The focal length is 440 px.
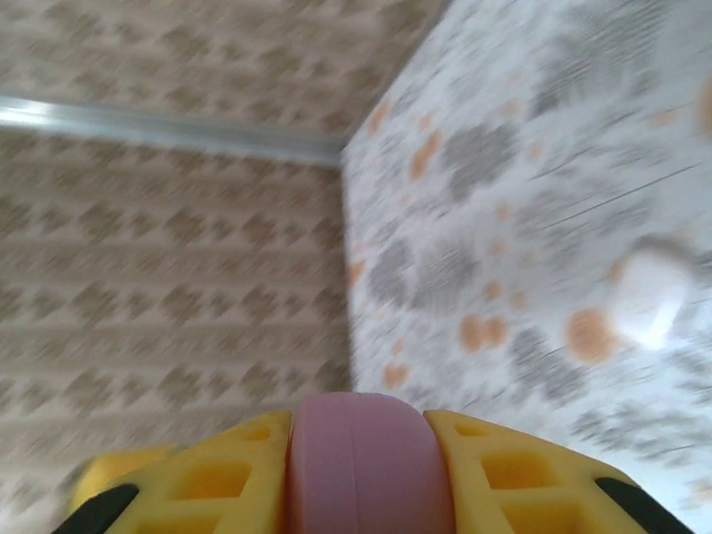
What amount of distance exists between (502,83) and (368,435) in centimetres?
42.6

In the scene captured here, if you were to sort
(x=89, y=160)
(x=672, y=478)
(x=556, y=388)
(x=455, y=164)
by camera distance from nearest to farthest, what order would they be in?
(x=672, y=478), (x=556, y=388), (x=455, y=164), (x=89, y=160)

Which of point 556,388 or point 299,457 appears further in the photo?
point 556,388

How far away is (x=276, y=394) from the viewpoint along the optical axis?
792 mm

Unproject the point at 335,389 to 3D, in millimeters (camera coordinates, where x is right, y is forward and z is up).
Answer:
(-46, 832, -236)

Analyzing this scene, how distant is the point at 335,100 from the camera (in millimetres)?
770

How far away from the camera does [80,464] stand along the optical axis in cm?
66.5

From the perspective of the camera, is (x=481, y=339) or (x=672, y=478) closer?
(x=672, y=478)

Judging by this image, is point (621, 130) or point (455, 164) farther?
point (455, 164)

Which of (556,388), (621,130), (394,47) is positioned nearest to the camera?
(621,130)

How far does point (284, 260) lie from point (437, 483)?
2.596 feet

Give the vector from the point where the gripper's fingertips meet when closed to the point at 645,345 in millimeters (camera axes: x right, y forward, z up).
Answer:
(186, 188, -16)

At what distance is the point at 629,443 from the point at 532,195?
206 mm

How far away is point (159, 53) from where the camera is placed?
630 mm

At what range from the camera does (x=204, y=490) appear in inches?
2.82

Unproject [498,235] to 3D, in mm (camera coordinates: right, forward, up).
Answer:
(135, 421, 30)

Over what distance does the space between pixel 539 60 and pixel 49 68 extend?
2.255 feet

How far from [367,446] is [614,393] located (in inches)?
11.57

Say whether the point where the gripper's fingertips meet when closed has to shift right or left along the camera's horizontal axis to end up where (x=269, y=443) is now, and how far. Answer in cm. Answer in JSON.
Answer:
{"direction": "left", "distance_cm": 1.7}

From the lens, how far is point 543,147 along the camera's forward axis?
36.9 cm

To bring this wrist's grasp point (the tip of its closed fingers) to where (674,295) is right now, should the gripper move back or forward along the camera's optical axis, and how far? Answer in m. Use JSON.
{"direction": "forward", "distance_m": 0.156}

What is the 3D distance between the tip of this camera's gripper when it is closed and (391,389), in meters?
0.56

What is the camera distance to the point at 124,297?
732mm

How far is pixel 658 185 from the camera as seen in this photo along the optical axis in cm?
27.7

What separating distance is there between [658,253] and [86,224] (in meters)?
0.80

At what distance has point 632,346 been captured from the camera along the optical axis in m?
0.29

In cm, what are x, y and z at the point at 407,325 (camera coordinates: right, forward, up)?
(6.6, 58.9, -7.9)
